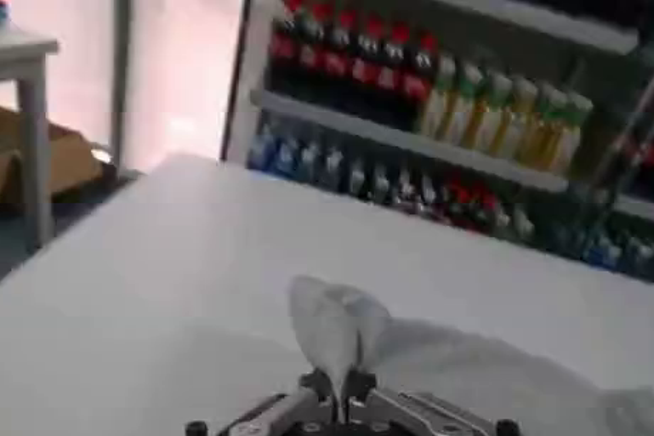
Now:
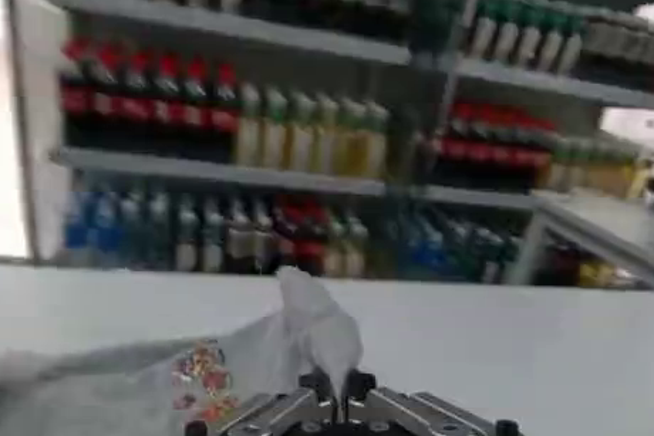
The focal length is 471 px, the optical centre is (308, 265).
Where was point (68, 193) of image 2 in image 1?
[255, 133]
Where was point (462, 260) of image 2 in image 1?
hidden
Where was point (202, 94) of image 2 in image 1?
[400, 58]
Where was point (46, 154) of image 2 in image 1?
[248, 95]
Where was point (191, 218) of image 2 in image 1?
[360, 178]
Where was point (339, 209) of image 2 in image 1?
[508, 201]
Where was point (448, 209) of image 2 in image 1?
[634, 226]
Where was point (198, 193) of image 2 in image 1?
[370, 156]
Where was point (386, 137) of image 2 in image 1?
[583, 132]
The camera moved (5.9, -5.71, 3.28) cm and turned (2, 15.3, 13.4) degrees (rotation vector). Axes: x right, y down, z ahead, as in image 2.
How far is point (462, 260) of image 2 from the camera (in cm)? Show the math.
Same point in image 1: hidden, so can't triangulate
Depth by eye ≈ 152.0 cm
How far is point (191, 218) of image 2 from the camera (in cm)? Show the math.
Same point in image 1: (360, 178)
Lens distortion: small
Without the rotation = (360, 178) rotated by (-2, -15.3, -13.4) degrees = (215, 199)
Shift in x = 215 - 191 = 24 px
Pixels from centre = 215 - 308 = -93 px
Depth = (focal length * move right - pixels from centre * move ahead) / shift = (471 * 5.9 - (-93) * 3.28) / 24 = (2778.9 - (-305.04)) / 24 = 3083.94 / 24 = 128.5 cm
